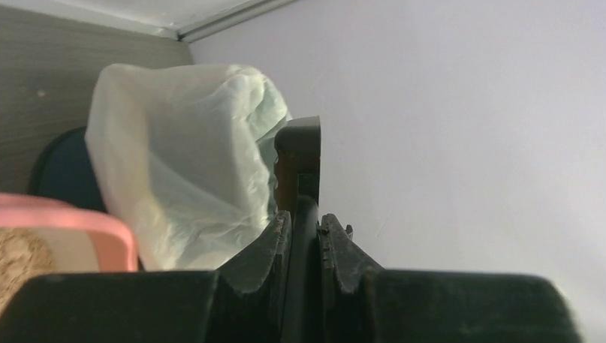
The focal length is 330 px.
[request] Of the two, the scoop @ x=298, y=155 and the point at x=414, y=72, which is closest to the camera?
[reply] That's the scoop @ x=298, y=155.
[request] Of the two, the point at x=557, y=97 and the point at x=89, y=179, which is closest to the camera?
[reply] That's the point at x=89, y=179.
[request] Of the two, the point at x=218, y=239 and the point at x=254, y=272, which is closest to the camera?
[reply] That's the point at x=254, y=272.
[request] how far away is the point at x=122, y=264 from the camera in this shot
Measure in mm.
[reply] It's 302 mm away.
